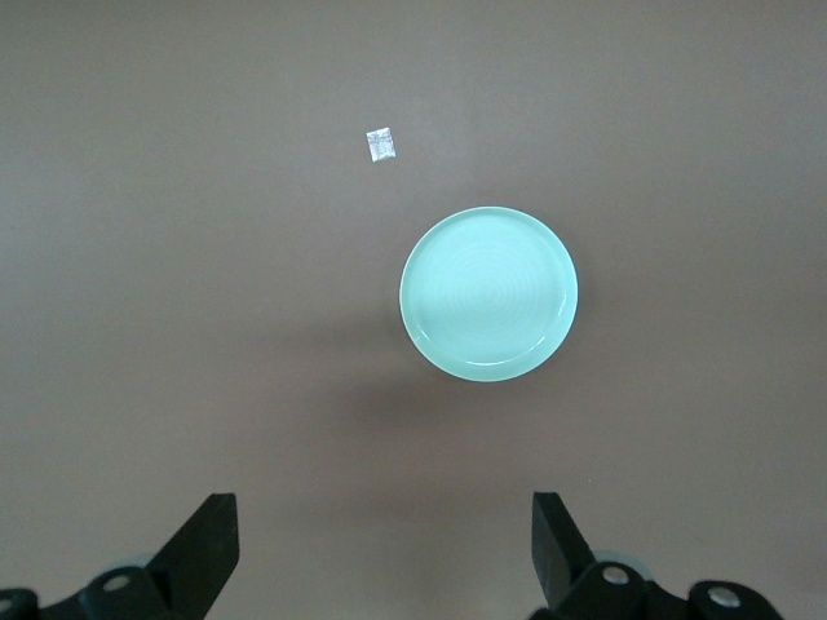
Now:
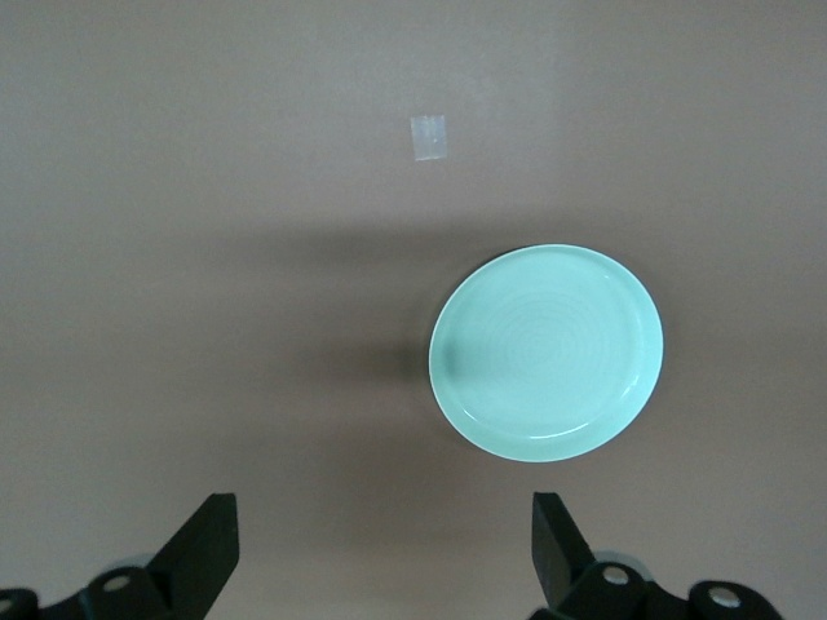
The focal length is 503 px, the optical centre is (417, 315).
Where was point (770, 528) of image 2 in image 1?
[704, 424]
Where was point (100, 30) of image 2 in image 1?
[151, 104]
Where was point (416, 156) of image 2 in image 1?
[373, 159]
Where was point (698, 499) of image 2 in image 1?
[638, 404]
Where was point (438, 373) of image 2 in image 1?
[411, 322]
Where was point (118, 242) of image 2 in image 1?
[170, 248]
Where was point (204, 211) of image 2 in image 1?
[229, 217]
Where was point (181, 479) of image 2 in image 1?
[227, 430]
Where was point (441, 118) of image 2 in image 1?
[387, 129]
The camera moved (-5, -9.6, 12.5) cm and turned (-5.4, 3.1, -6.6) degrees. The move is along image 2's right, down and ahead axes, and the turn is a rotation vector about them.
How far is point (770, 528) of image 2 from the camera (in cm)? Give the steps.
In image 1: (704, 424)
Lens distortion: small
Without the rotation = (704, 424) rotated by (5.4, -3.1, 6.6) degrees = (653, 402)
Disparity in y = 402 - 528 = -126 px
Pixels from centre = 402 - 315 = 87 px
Depth = (focal length * move down - pixels from centre * move ahead) / disparity = (503 * (-9.6) - 87 * 12.5) / (-126) = (-4828.8 - 1087.5) / (-126) = -5916.3 / (-126) = 47.0 cm
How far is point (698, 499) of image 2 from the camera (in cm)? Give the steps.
In image 1: (638, 404)
Lens distortion: small
Without the rotation = (638, 404) rotated by (5.4, -3.1, 6.6) degrees = (595, 377)
Disparity in y = 377 - 499 = -122 px
Pixels from centre = 377 - 315 = 62 px
Depth = (focal length * move down - pixels from centre * move ahead) / disparity = (503 * (-9.6) - 62 * 12.5) / (-122) = (-4828.8 - 775) / (-122) = -5603.8 / (-122) = 45.9 cm
